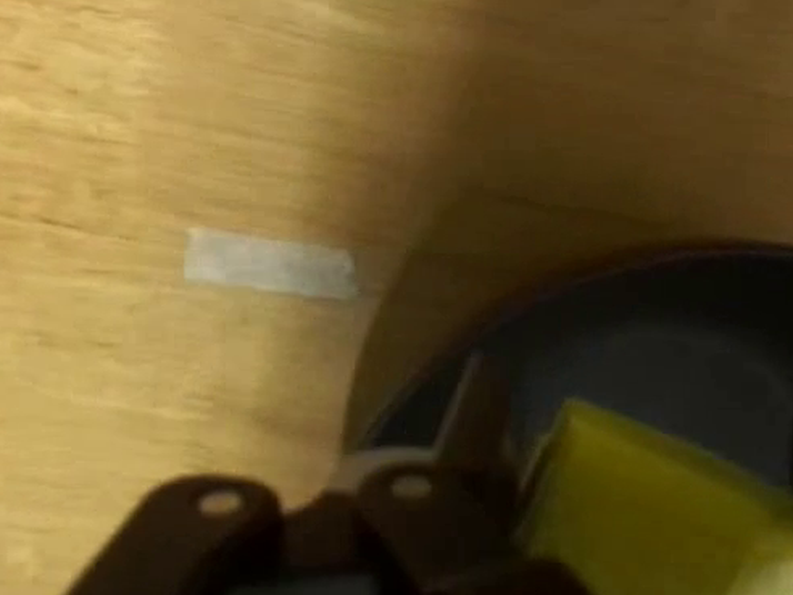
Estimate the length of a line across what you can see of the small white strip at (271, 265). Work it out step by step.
True size ≈ 4.2 cm
Edges: (184, 253), (356, 278)
Apparent size = √((356 − 184)² + (278 − 253)²) = 174 px
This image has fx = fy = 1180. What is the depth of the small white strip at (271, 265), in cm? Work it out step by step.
Distance = focal length × true size / apparent size = 1180 × 4.2 / 174 = 28.5 cm
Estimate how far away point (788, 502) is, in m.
0.16
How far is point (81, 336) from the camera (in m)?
0.29
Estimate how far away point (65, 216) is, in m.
0.28
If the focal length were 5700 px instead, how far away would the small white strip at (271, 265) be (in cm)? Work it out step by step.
Distance = focal length × true size / apparent size = 5700 × 4.2 / 174 = 137.6 cm
